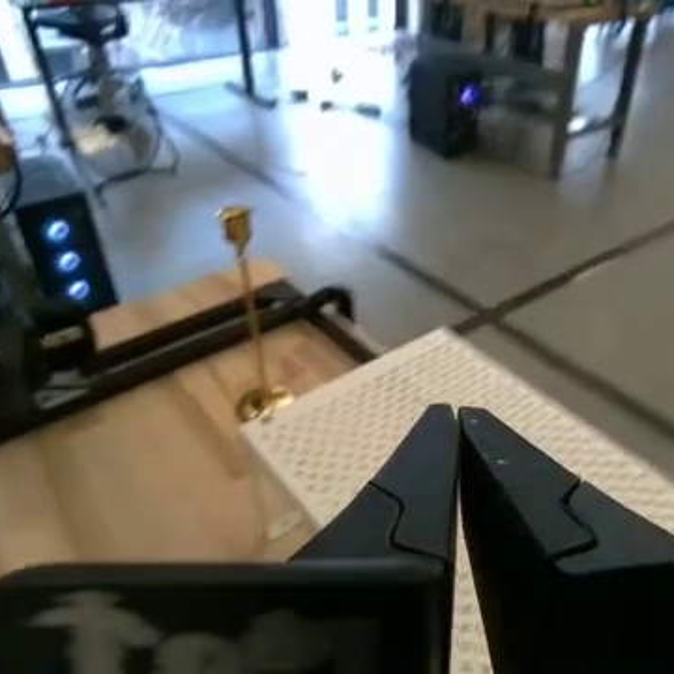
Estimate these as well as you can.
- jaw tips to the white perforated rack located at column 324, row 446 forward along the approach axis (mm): 311
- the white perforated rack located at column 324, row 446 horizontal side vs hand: left
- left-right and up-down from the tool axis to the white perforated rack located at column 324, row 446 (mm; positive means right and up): -78, -189
